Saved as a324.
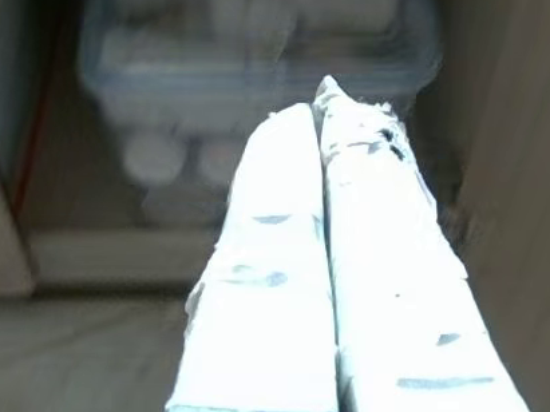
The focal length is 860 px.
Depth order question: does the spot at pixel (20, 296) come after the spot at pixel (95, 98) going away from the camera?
yes
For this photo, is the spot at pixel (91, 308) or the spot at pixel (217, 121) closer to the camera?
spot at pixel (217, 121)
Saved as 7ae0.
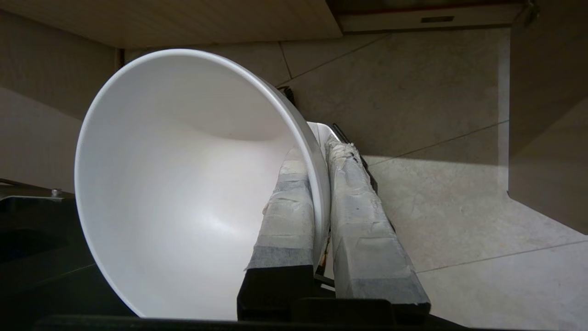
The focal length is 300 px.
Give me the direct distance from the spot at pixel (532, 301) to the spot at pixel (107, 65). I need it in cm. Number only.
154.6
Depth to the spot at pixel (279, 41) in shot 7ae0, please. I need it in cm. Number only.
94.0
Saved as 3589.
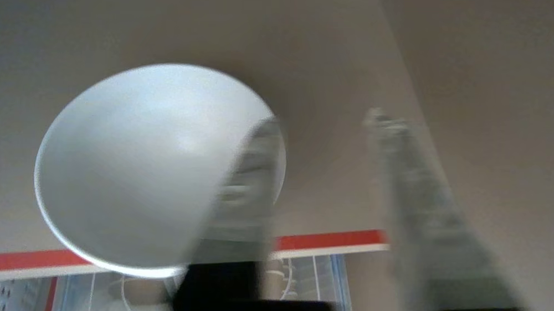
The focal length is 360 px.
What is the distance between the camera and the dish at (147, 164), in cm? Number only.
22.1
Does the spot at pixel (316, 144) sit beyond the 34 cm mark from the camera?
no
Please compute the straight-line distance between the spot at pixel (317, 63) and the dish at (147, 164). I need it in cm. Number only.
16.7
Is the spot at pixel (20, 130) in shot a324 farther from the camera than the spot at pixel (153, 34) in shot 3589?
yes
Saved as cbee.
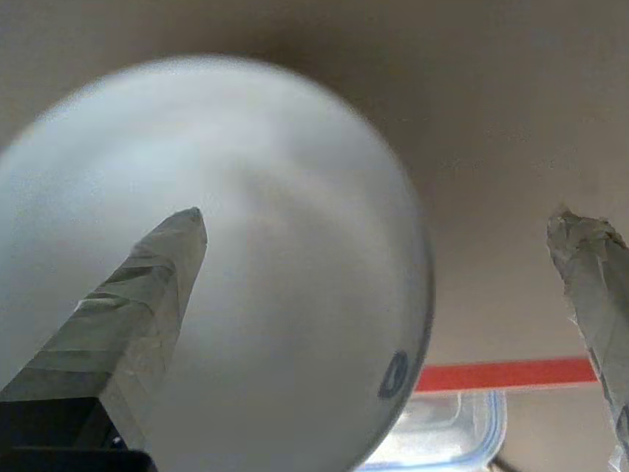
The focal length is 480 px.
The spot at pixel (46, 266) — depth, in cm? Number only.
14.6
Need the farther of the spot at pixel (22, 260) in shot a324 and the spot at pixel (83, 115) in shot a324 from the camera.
spot at pixel (83, 115) in shot a324
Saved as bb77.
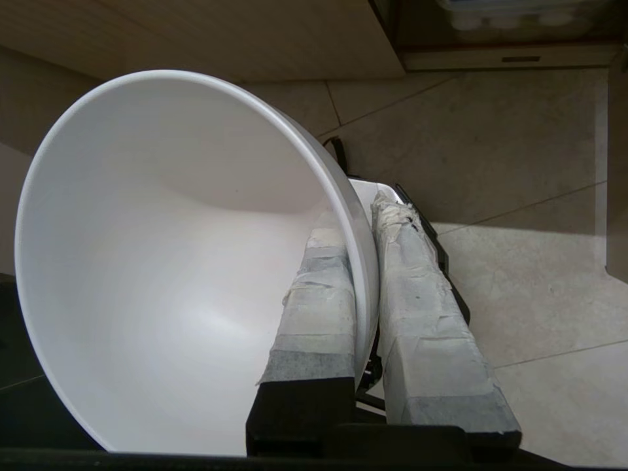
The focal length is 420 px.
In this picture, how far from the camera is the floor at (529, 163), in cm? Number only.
91.1
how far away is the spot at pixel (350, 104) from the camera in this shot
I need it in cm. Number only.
105.5
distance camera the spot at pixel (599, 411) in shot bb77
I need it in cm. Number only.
88.4
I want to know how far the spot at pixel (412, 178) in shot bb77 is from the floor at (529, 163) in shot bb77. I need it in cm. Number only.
25.9
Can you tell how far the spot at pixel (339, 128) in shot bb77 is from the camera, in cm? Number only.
107.3
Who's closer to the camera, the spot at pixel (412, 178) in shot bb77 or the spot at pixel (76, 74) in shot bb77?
spot at pixel (412, 178) in shot bb77
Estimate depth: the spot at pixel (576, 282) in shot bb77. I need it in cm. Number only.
88.7
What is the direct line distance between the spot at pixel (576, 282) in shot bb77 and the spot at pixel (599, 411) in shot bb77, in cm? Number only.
28.3
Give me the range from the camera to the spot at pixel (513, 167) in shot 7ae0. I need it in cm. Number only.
68.2
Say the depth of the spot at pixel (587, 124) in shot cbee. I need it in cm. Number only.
18.9
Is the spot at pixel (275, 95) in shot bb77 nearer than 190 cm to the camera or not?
yes
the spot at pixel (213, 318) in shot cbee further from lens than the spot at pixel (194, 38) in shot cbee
no
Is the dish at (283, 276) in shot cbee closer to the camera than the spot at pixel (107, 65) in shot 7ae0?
yes
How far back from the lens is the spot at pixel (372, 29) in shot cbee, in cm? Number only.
20.4
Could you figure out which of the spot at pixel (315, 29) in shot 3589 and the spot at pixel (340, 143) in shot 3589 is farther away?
spot at pixel (315, 29) in shot 3589
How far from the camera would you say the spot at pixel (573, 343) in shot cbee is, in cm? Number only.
16.8
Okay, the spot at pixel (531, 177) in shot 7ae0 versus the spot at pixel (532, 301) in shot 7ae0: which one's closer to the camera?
spot at pixel (531, 177) in shot 7ae0
